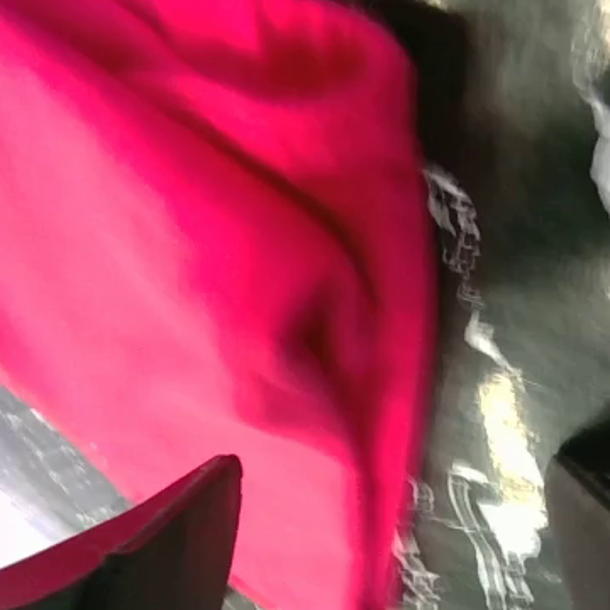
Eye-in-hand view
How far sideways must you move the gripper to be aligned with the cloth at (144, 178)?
Compared with the fingertips, the cloth sits off to the side by 4.7 centimetres to the left.
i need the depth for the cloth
Seen from the camera, the cloth lies at a depth of 12.7 centimetres.
